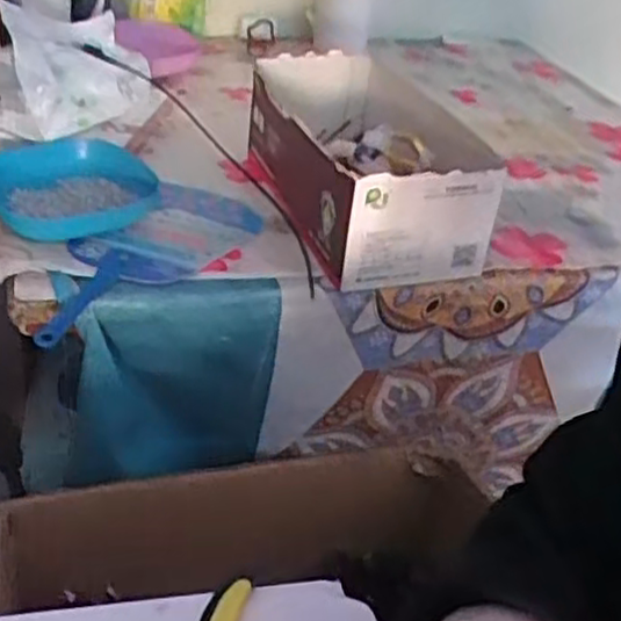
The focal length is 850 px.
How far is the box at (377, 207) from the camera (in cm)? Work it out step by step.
Edges: (256, 159), (502, 159)
True span: about 21.4 cm
Span in pixels = 502 - 256 = 246 px
Distance from the camera = focal length * true span / span in pixels = 850 * 21.4 / 246 = 73.9 cm
